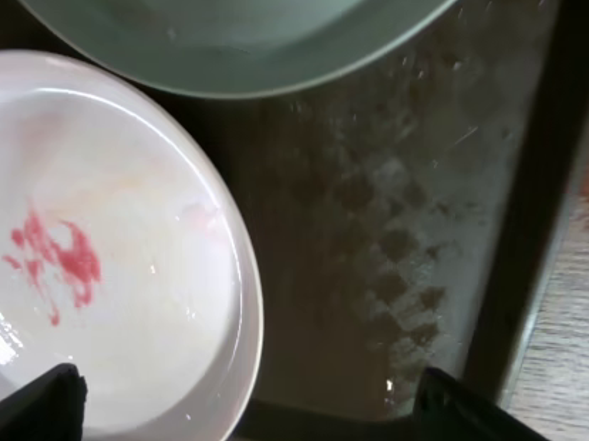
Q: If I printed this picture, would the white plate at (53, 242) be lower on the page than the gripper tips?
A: no
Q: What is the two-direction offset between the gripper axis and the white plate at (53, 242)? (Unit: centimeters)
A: left 8.5, down 2.2
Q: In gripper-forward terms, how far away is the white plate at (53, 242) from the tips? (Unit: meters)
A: 0.108
